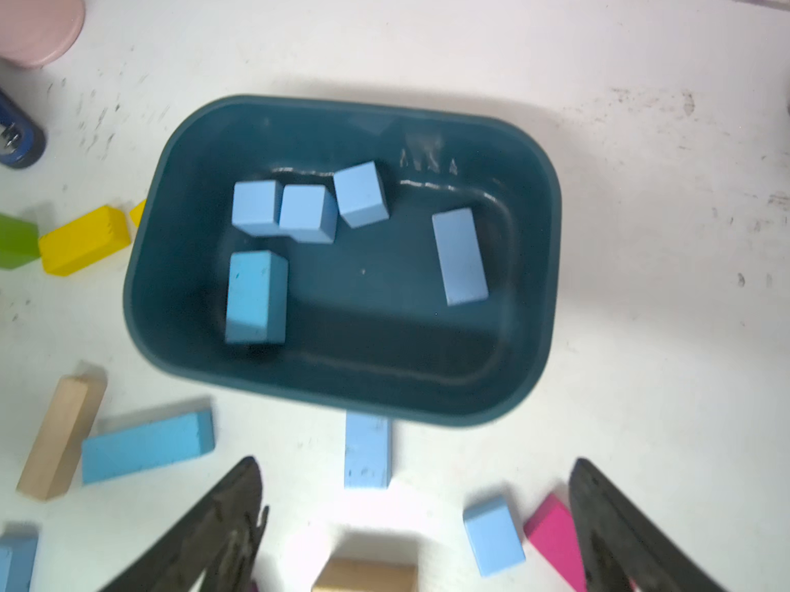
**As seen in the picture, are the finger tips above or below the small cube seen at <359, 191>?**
Below

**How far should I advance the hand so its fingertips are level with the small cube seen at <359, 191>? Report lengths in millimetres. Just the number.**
179

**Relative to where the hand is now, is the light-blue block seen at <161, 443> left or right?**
left

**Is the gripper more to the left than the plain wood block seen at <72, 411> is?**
No

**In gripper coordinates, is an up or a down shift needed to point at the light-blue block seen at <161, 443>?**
down

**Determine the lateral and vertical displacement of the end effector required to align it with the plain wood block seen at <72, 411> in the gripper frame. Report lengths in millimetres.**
248 to the left; 99 down

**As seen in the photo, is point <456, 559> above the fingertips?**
No

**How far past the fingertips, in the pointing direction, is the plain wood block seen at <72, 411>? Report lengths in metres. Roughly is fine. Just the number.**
0.12

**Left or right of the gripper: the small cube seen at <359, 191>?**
left

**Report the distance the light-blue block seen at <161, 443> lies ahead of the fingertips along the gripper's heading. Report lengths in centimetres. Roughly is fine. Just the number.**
10

